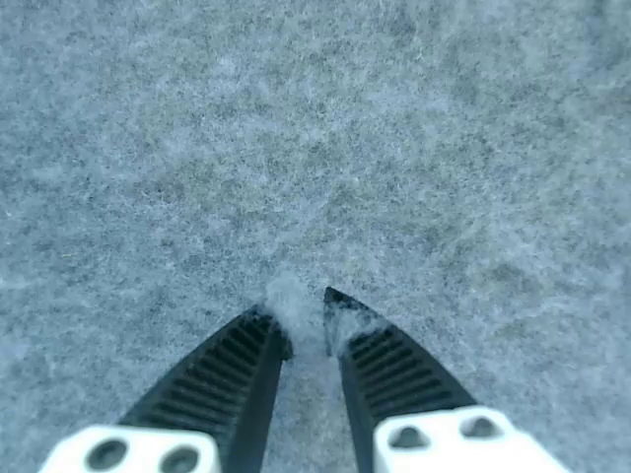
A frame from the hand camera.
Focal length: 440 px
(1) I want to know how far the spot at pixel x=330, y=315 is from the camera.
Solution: Around 4.9 inches.
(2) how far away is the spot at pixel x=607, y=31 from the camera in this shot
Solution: Somewhere near 5.2 inches.
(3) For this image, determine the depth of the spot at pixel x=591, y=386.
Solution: Around 5.0 inches.
